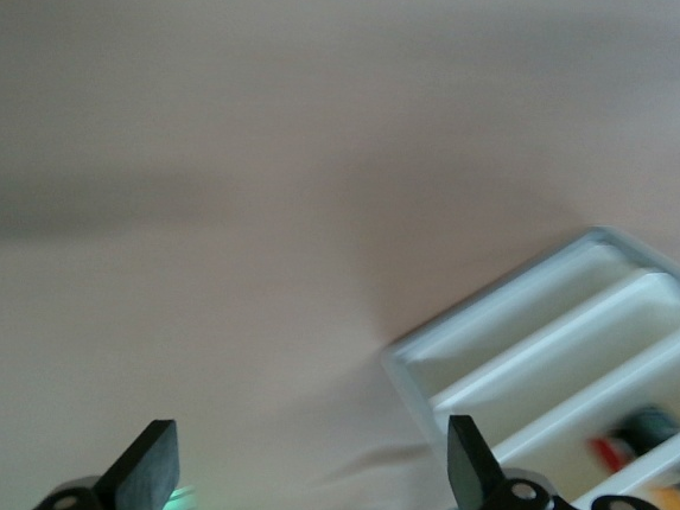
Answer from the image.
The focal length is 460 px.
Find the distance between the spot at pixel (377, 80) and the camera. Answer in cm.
34.2 centimeters
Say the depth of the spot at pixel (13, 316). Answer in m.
0.353 meters
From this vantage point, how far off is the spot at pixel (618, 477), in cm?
36.6 centimeters
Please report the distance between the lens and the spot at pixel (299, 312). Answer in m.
0.448 meters
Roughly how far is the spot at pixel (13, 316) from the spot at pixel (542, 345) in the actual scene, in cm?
46.0 centimeters
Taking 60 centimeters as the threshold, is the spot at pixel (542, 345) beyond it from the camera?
nope
